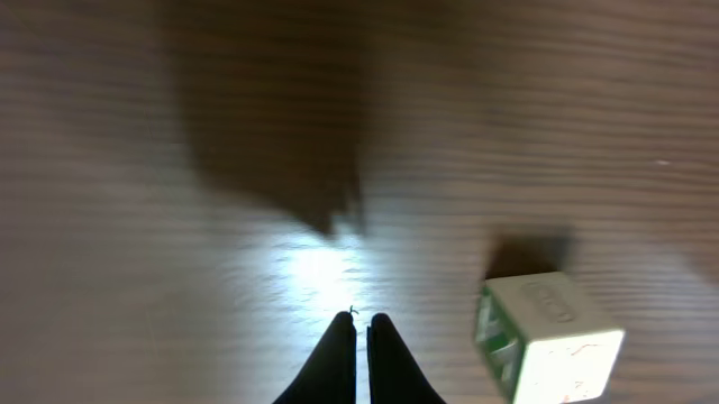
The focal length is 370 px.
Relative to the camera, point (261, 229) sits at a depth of 11cm.
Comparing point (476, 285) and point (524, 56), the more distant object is point (476, 285).
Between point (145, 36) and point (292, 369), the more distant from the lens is point (292, 369).
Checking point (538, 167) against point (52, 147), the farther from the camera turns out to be point (538, 167).
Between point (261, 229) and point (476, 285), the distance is 8cm.
